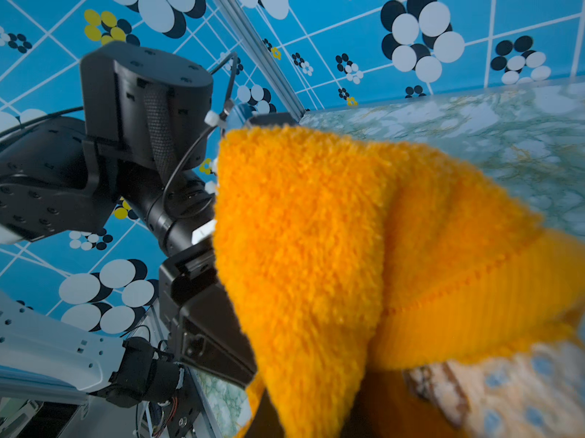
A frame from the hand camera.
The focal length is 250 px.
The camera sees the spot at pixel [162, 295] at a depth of 0.139 metres.
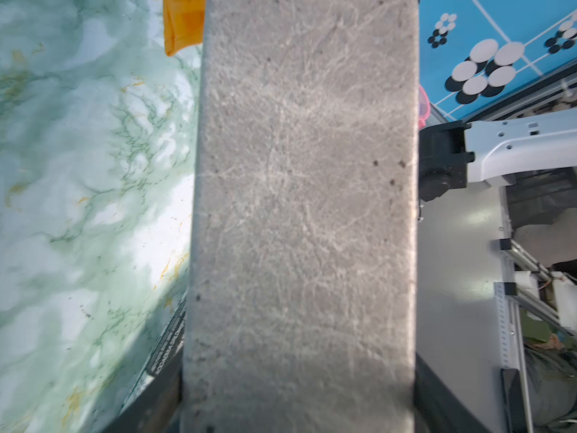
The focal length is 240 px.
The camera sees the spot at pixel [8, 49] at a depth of 0.216 metres.
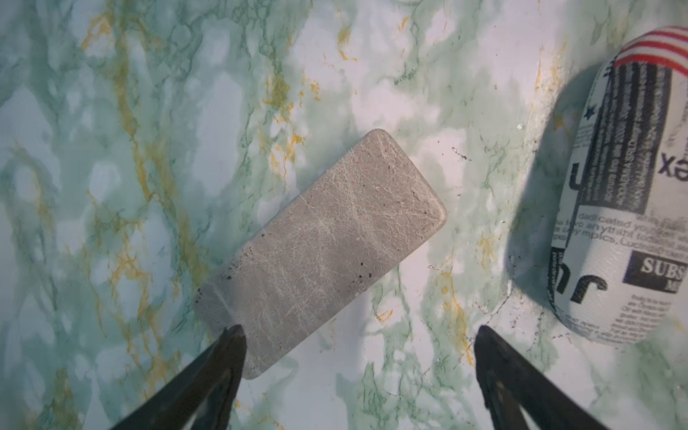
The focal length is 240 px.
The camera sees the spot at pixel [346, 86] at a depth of 0.171 metres.
